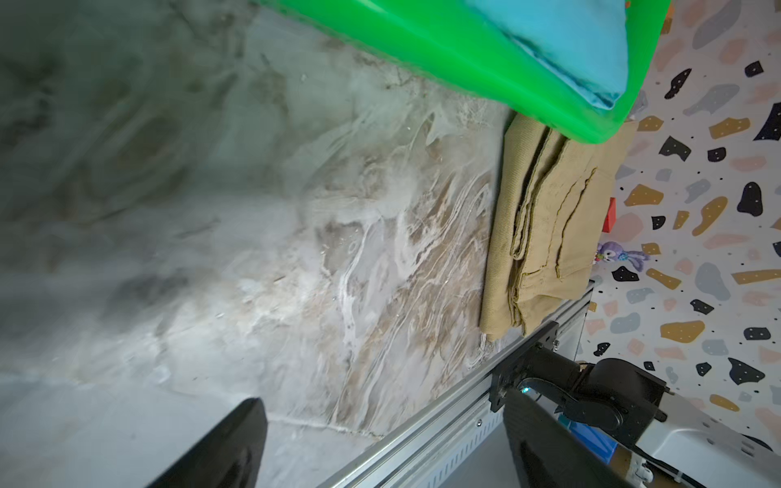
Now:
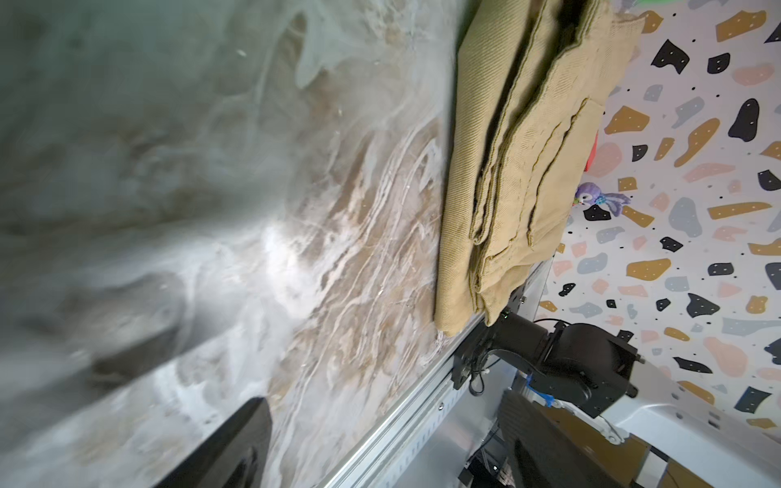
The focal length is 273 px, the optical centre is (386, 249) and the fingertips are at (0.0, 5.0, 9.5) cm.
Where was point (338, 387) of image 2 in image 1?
[411, 348]
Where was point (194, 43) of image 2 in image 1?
[394, 123]
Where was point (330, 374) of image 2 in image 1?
[409, 332]
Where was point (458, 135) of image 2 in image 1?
[504, 182]
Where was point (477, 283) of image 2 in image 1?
[515, 295]
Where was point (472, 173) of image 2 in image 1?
[513, 206]
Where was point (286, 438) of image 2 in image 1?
[378, 371]
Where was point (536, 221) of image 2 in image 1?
[563, 259]
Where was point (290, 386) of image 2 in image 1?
[388, 327]
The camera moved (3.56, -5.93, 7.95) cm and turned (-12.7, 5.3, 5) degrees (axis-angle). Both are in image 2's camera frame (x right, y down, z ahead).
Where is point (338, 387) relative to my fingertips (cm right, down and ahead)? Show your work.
In image 1: (411, 348)
Lens distortion: small
Corrected for the turn = (411, 348) rotated by (12.7, -5.3, -5) degrees = (390, 282)
Shift in y = 282 − 387 = -105 px
Pixels from centre = 282 − 249 = 33 px
Depth = (focal length × move down − pixels from centre × move ahead) / shift = (273 × (-5.93) − 33 × 7.95) / (-105) = (-1618.89 − 262.35) / (-105) = -1881.24 / (-105) = 17.9 cm
Right of the camera ≈ -3.1 cm
Down from the camera ≈ 8.5 cm
From the fingertips = (right, down, depth) − fingertips = (-3.1, 8.5, 17.9) − (0.0, 5.0, 9.5) = (-3.1, 3.5, 8.4) cm
Would the fingertips close on that exact spot? no
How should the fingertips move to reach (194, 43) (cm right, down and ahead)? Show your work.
In image 1: (394, 123)
Lens distortion: small
Corrected for the turn = (394, 123) rotated by (12.7, -5.3, -5) degrees = (352, 40)
Shift in x = 352 − 194 = 158 px
Pixels from centre = 352 − 386 = -34 px
Depth = (focal length × move right − pixels from centre × move ahead) / shift = (273 × 3.56 − (-34) × 7.95) / 158 = (971.88 − (-270.3)) / 158 = 1242.18 / 158 = 7.9 cm
Right of the camera ≈ -5.5 cm
Down from the camera ≈ -5.6 cm
From the fingertips = (right, down, depth) − fingertips = (-5.5, -5.6, 7.9) − (0.0, 5.0, 9.5) = (-5.5, -10.6, -1.6) cm
Would the fingertips close on that exact spot? no
